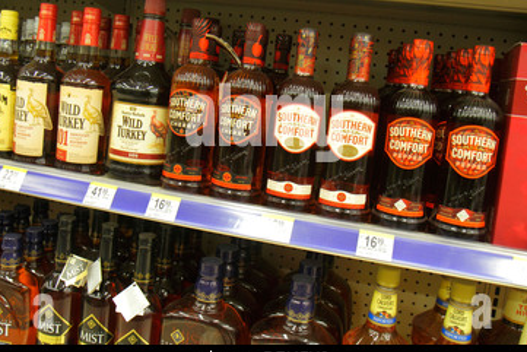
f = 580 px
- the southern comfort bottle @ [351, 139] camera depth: 93 centimeters
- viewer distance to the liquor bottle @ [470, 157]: 88 centimeters
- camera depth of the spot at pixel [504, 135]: 88 centimeters
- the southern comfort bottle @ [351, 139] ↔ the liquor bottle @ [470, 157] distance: 18 centimeters
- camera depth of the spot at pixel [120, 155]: 104 centimeters
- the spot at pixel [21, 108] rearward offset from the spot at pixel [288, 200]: 15 centimeters
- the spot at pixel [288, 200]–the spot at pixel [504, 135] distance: 35 centimeters
